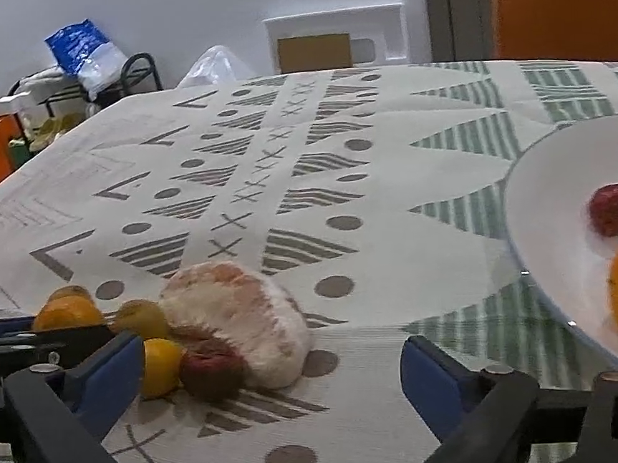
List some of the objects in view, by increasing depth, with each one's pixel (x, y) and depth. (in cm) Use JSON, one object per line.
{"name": "dark red fruit", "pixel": [211, 371], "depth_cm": 20.4}
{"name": "small yellow fruit", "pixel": [163, 357], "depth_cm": 21.3}
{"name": "orange fruit", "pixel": [69, 311], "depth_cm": 22.1}
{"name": "small yellow fruit", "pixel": [145, 318], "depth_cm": 23.3}
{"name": "white plastic bag", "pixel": [218, 65], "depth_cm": 166.1}
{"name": "blue plastic bag", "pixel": [81, 50], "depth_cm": 181.0}

